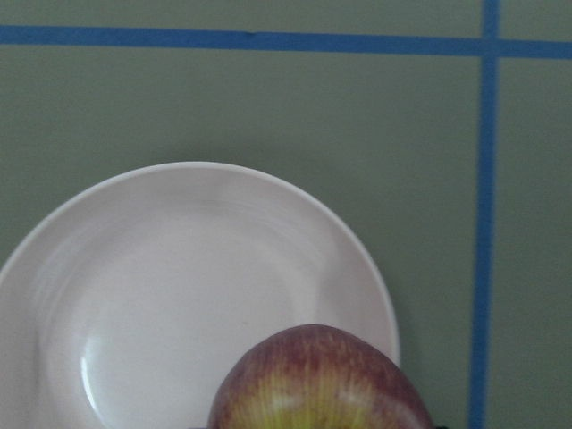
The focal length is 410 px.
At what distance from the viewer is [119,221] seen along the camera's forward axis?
0.233m

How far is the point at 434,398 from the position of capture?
24.8 cm

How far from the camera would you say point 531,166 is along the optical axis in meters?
0.250

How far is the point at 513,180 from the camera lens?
250mm

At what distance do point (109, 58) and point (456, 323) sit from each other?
25.7 centimetres

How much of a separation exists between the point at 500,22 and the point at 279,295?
211 millimetres

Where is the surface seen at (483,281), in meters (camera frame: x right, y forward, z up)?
(0.119, 0.249, -0.040)

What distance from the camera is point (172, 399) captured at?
23.9 centimetres

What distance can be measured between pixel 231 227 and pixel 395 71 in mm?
135

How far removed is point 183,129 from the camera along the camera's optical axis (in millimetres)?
244

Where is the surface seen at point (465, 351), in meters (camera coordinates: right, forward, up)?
(0.108, 0.249, -0.081)

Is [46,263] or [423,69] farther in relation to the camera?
[423,69]

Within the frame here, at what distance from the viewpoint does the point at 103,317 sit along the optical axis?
237 millimetres

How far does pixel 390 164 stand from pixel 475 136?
5.5cm

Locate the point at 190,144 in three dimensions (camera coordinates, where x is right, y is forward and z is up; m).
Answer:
(-0.056, 0.244, 0.042)

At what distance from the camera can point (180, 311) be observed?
23.9 centimetres

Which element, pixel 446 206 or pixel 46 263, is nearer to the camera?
pixel 46 263

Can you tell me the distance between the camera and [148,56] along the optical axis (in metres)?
0.242

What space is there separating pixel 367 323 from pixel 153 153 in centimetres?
15.8

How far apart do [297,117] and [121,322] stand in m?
0.157
